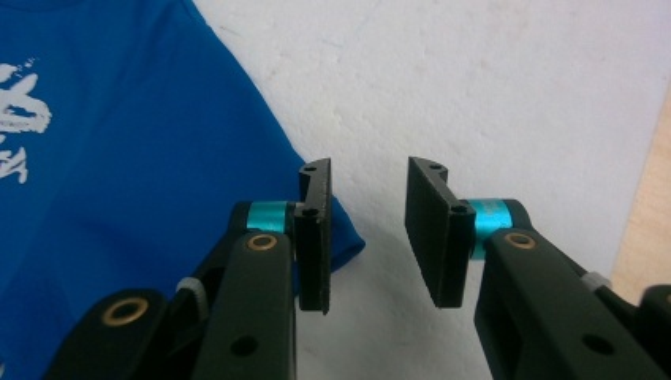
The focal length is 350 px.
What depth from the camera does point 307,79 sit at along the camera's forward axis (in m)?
0.15

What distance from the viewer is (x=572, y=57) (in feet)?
0.45

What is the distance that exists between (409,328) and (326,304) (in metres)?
0.03

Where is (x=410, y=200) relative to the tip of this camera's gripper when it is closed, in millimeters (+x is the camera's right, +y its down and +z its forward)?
(13, -4, -15)

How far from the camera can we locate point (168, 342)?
0.06 metres

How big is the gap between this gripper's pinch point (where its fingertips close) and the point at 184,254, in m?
0.06

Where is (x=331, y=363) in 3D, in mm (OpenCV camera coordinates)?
(-1, 51, 101)

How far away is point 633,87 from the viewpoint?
5.06 inches

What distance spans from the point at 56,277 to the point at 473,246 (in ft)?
0.45

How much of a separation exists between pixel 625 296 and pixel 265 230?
10.5cm

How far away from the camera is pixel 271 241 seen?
0.07m

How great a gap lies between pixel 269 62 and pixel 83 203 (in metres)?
0.10

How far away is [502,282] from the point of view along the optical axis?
0.198ft

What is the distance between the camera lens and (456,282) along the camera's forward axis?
7.5 cm

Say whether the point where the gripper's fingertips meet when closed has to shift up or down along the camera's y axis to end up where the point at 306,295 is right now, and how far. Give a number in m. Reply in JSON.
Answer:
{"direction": "down", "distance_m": 0.018}

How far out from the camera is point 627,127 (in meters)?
0.12

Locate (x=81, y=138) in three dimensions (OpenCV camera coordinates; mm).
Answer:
(-105, -21, 141)

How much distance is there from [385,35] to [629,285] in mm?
129

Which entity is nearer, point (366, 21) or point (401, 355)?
point (401, 355)

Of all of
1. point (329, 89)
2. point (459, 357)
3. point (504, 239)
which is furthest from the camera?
point (329, 89)

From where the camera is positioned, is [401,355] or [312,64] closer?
[401,355]

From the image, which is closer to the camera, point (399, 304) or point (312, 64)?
point (399, 304)

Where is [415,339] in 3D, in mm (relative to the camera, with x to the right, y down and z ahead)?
(24, 44, 101)

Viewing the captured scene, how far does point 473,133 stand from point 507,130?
0.040 feet

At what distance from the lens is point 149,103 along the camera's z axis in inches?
5.78

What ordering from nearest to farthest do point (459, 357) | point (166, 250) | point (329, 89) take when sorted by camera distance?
point (459, 357) → point (166, 250) → point (329, 89)

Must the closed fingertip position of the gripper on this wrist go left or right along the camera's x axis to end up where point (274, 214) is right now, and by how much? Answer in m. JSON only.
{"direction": "left", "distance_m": 0.023}
